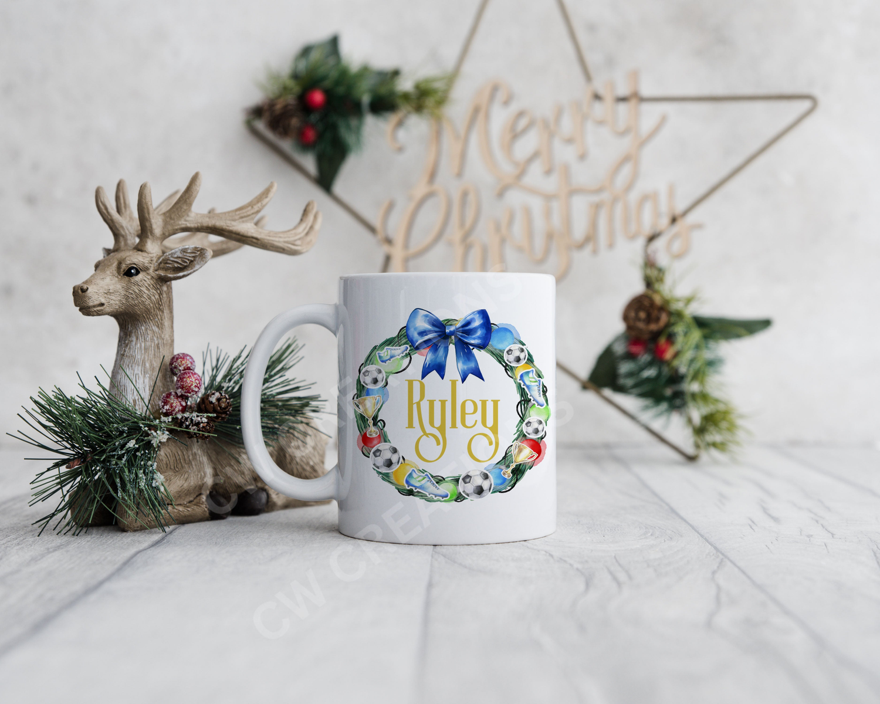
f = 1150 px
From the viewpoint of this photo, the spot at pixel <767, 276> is 70.7 cm away.
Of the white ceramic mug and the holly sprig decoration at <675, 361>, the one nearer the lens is the white ceramic mug.
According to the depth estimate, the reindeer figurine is 45.6 cm from the camera.
